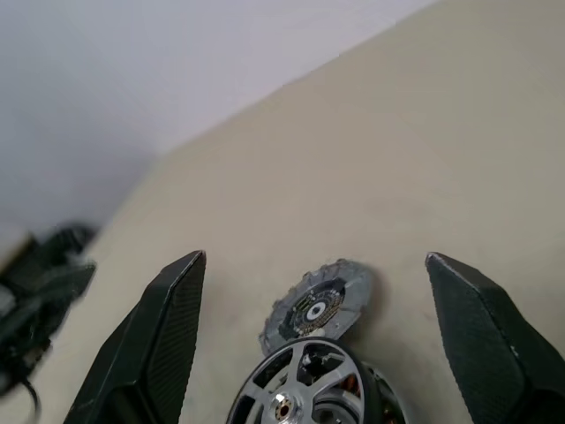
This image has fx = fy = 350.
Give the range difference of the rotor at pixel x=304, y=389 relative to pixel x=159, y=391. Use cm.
about 9cm
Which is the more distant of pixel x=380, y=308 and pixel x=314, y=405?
pixel x=380, y=308
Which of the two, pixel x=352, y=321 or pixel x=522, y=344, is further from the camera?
pixel x=352, y=321
